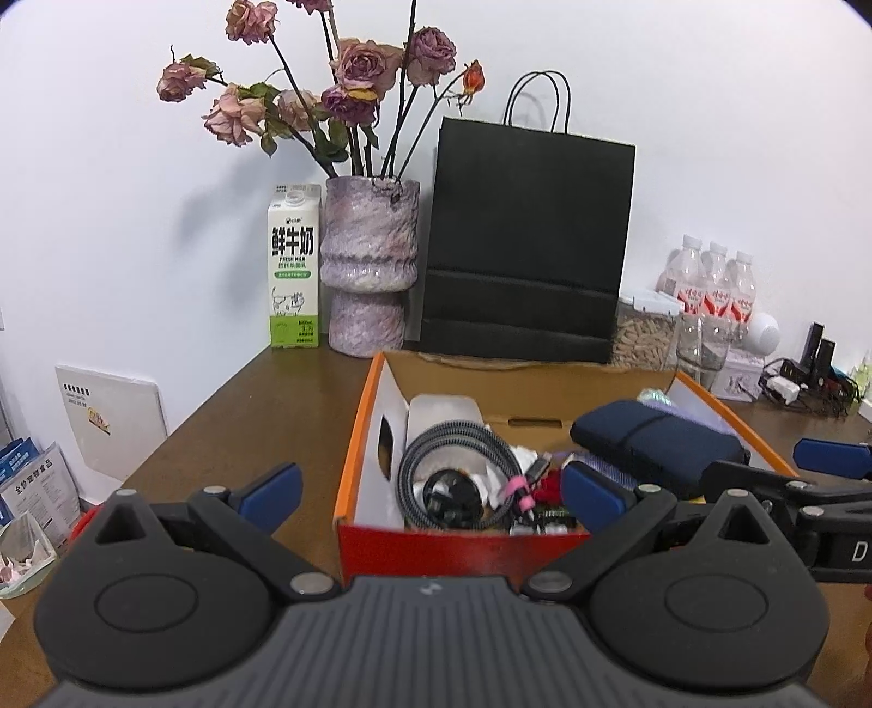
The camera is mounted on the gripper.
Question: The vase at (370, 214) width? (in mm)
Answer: 128 mm or so.

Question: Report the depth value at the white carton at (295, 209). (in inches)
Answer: 19.8 in from the camera.

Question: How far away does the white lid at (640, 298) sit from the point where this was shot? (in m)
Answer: 0.493 m, roughly.

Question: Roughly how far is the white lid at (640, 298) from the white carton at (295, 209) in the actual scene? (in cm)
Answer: I get 48.3 cm.

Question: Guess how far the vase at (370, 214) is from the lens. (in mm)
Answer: Approximately 472 mm.

